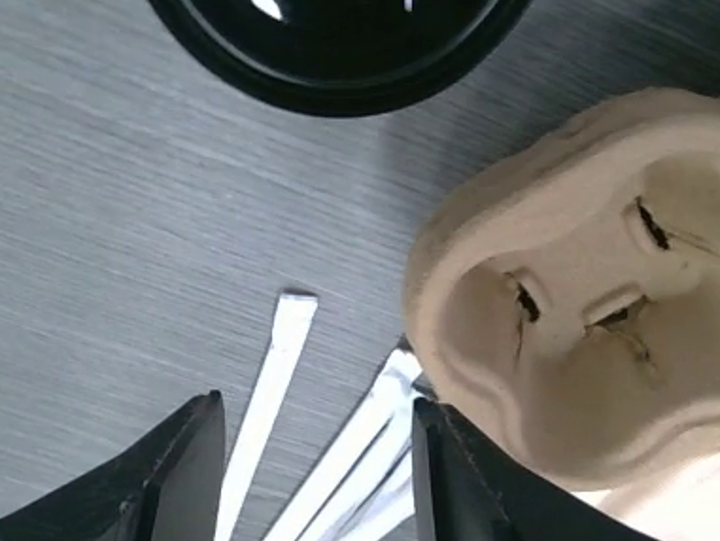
(1) Under 30 centimeters from the camera, the surface at (501, 415)? Format: JSON
Solution: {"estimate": true}
(2) Guess how far the surface at (327, 70) is from the lens. (Unit: cm) Format: JSON
Solution: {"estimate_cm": 17}
(3) Which is the far one, the surface at (174, 422) or the surface at (628, 148)? Format: JSON
Solution: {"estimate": "surface at (628, 148)"}
(4) how far away is the surface at (494, 466) from the camera in this shot
(Unit: cm) Format: JSON
Solution: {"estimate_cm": 10}
